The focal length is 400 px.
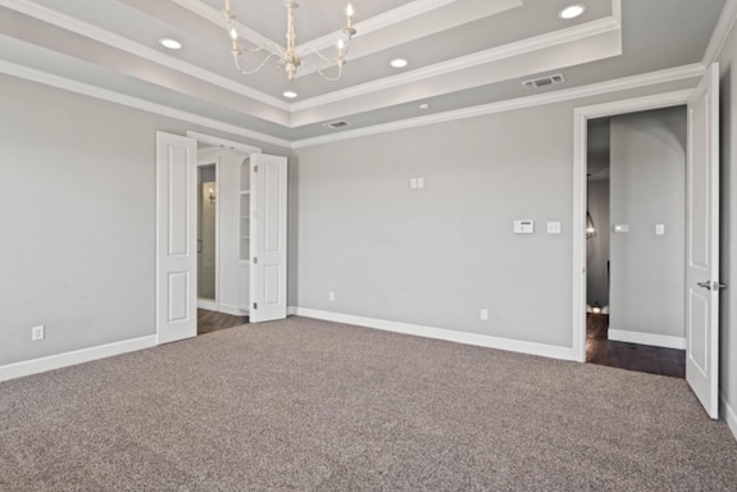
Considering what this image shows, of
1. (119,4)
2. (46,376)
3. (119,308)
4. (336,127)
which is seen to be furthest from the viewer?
(336,127)

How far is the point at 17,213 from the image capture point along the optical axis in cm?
349

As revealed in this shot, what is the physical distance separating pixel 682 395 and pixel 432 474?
7.62ft

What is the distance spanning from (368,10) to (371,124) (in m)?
2.02

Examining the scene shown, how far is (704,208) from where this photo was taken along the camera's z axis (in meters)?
2.83

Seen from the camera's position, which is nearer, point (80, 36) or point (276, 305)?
point (80, 36)

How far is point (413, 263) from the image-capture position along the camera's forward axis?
16.6 feet

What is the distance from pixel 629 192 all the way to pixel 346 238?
3.54m

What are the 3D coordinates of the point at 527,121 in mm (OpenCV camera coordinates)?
(1676, -1313, 4254)

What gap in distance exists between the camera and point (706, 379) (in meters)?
2.72

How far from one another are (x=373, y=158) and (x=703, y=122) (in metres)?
3.46

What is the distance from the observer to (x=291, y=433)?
2469mm

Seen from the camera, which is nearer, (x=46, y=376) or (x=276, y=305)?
(x=46, y=376)

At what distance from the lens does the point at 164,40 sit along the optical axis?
3.54 m

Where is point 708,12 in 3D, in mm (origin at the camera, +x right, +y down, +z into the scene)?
(2161, -1485, 2567)

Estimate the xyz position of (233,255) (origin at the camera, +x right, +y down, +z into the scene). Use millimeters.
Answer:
(-2143, 159, 6472)

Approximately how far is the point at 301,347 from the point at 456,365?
5.51 feet

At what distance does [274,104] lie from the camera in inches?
202

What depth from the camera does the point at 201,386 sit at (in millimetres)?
3263

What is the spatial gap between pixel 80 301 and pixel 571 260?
15.7ft

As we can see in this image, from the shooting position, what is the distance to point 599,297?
6.90 meters

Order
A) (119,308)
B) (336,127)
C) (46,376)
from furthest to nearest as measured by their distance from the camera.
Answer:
1. (336,127)
2. (119,308)
3. (46,376)

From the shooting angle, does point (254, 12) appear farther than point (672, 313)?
No
